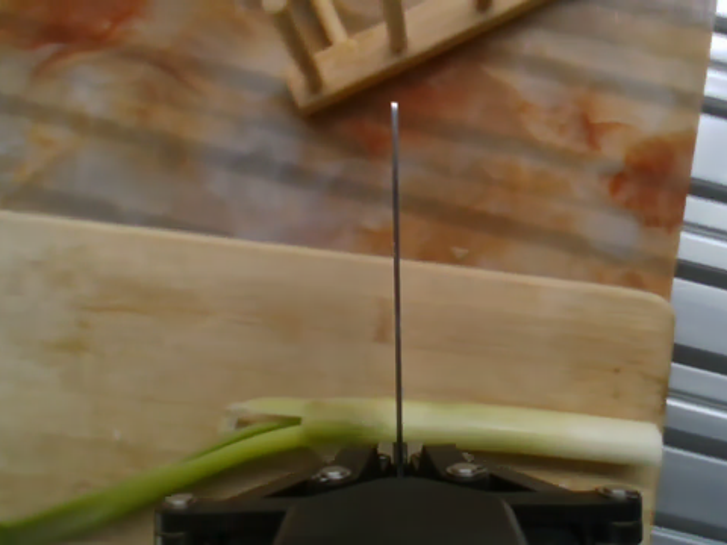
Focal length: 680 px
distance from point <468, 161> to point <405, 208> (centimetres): 3.9
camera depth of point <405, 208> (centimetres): 33.4
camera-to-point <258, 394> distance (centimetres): 32.1
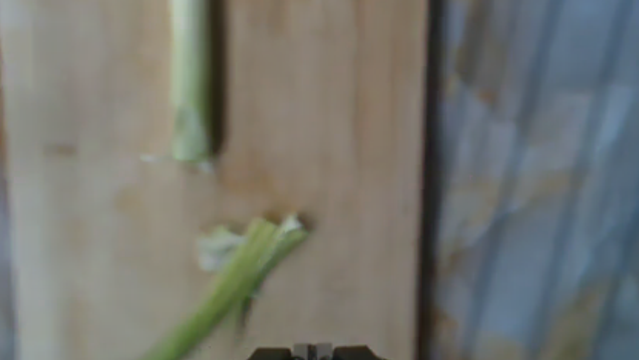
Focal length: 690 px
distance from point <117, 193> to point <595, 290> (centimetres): 28.9
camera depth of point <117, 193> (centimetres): 39.8
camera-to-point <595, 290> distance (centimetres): 42.3
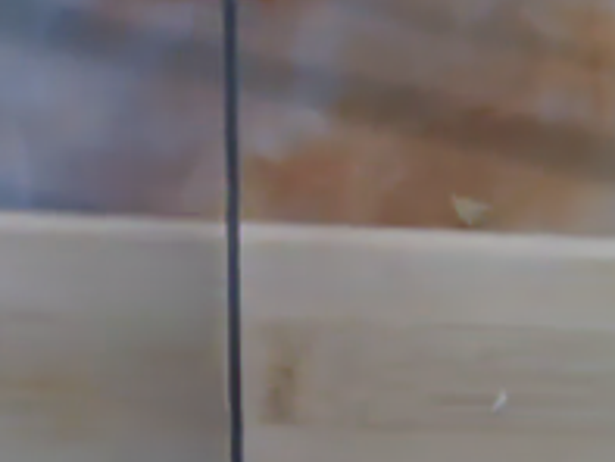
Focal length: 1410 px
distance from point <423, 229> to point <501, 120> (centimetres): 2.8
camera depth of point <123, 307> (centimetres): 27.7
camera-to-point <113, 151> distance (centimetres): 29.1
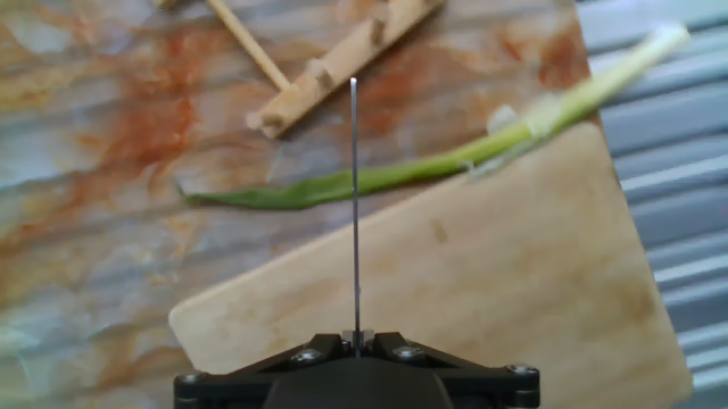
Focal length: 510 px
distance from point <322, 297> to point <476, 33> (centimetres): 21.7
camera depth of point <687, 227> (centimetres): 39.4
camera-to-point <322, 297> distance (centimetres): 37.2
